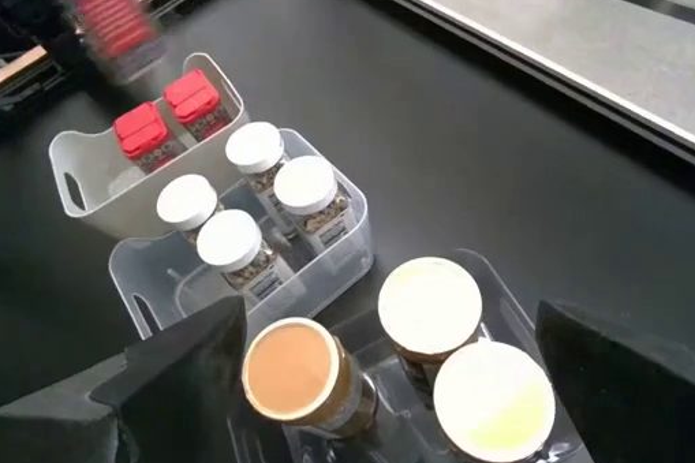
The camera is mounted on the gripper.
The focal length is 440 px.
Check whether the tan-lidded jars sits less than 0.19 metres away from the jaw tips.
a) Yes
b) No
a
